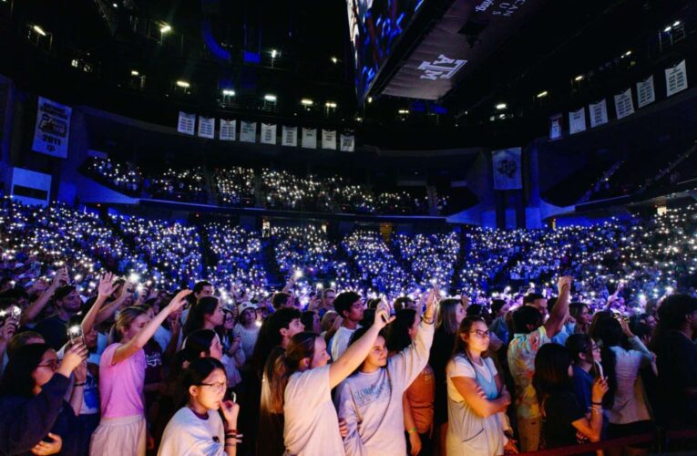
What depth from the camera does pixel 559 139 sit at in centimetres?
2622

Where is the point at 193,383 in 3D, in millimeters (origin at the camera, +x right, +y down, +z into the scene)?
(-827, 829, 2248)

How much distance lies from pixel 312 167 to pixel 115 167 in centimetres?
1331

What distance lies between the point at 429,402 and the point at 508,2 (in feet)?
22.8

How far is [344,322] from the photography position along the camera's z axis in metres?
4.32

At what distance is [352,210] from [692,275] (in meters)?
19.2

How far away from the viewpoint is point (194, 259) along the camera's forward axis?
19.6m

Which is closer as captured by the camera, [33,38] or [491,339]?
[491,339]

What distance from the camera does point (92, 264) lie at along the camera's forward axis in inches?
602

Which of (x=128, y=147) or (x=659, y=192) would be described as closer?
(x=659, y=192)

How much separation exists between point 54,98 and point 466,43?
22.9 metres

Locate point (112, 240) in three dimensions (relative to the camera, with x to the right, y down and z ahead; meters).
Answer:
(-10.29, 0.54, 18.36)

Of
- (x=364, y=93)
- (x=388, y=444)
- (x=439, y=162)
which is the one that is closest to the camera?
(x=388, y=444)

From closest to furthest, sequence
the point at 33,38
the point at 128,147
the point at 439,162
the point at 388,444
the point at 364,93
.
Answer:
the point at 388,444
the point at 364,93
the point at 33,38
the point at 128,147
the point at 439,162

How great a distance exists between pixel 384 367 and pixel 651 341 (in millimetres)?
2486

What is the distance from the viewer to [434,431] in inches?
138

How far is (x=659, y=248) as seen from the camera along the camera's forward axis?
16688 mm

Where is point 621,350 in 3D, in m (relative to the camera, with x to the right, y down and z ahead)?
(2.35, 1.05, 3.62)

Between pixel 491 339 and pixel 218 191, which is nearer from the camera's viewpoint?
pixel 491 339

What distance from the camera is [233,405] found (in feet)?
7.68

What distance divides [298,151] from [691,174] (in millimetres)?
22282

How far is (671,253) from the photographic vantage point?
51.9 feet

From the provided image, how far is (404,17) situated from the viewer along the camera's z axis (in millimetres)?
6602
